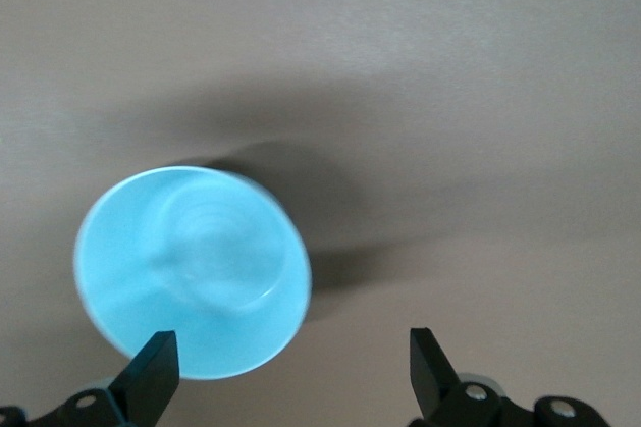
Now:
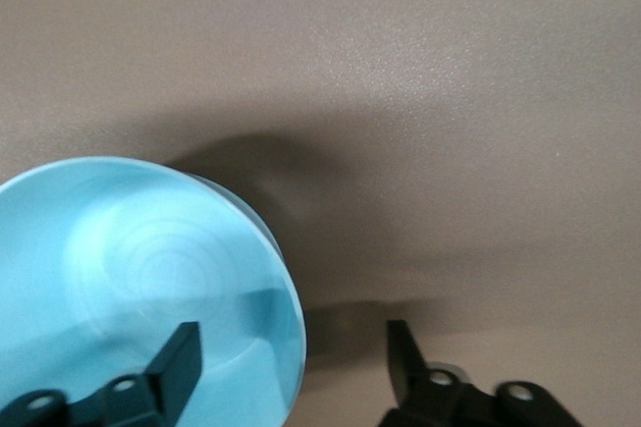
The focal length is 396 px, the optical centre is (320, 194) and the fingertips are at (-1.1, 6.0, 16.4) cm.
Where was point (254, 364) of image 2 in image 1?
[274, 299]
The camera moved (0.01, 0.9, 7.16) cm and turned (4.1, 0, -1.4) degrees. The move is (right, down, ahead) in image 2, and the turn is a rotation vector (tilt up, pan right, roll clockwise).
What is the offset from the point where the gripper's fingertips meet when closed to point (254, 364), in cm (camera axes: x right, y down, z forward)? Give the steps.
Match in image 1: (274, 299)
Lens distortion: small
Without the rotation = (274, 299) rotated by (-4.1, 0, 1.4) degrees = (270, 329)
Shift in y = 329 - 364 = -35 px
Pixels from centre = 329 - 194 = 135 px
Depth = (focal length * move down - pixels from centre * move ahead) / shift = (396 * 0.9 - 135 * 7.16) / (-35) = (356.4 - 966.6) / (-35) = -610.2 / (-35) = 17.4 cm
Right of the camera = (x - centre x) * depth / focal length = (254 - 320) * 17.4 / 396 = -2.9 cm
Down from the camera = (y - centre y) * depth / focal length = (364 - 194) * 17.4 / 396 = 7.5 cm
Offset = (right, down, depth) - fingertips = (-2.9, 7.5, 17.4) - (-1.1, 6.0, 16.4) = (-1.8, 1.5, 1.0) cm
If I closed now, would that point be between the fingertips? maybe
